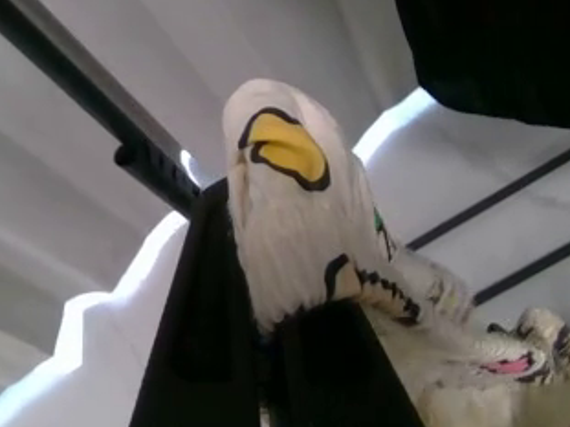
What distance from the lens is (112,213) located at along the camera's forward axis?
126.1 cm

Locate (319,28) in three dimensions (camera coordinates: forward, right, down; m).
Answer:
(1.099, 0.060, -0.336)

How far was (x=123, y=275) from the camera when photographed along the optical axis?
51.58 inches

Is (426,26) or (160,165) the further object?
(426,26)

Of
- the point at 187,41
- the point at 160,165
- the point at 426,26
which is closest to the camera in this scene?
the point at 160,165

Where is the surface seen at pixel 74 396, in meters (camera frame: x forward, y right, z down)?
(1.234, -0.456, 0.399)

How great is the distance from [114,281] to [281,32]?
65.4 centimetres

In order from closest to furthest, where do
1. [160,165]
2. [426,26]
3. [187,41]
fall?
[160,165] < [426,26] < [187,41]

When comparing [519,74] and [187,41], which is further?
[187,41]

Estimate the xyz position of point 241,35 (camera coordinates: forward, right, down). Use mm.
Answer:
(1050, -80, -314)

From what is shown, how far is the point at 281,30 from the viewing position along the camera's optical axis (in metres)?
1.070

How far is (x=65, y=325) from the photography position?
1306 mm

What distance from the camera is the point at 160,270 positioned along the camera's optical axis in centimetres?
128.7

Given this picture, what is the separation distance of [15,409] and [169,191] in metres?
0.991

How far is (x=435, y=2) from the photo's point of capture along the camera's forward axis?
26.37 inches

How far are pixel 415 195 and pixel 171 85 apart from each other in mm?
512

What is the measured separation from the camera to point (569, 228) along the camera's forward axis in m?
1.100

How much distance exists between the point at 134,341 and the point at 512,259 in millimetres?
752

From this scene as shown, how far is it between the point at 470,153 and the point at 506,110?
0.383 metres

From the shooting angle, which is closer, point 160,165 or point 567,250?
point 160,165

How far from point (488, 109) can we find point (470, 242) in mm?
364

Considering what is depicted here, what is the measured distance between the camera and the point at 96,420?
1.199 m

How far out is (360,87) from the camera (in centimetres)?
124.8
